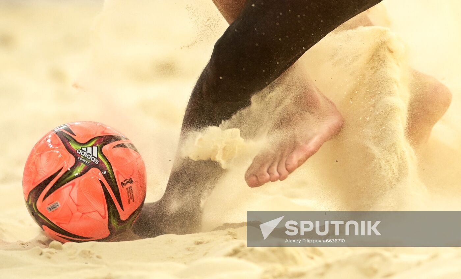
[request] What depth would a depth sensor at the camera report for the soccer ball?
[reply] 1.17m
[request] How far off is point (x=216, y=116) from whoever took this picture?
[reply] 1.28m
[request] I'd like the distance from the camera to point (x=375, y=97).
[reply] 1.32m
